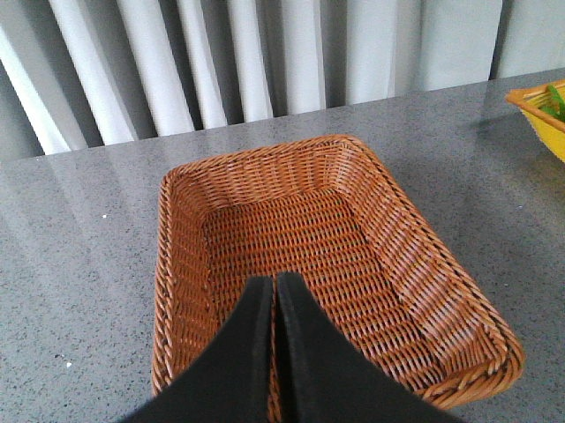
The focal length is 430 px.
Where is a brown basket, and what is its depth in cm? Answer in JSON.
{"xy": [312, 207], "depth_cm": 49.9}
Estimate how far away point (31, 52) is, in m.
0.602
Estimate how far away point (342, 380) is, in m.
0.066
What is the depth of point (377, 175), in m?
0.453
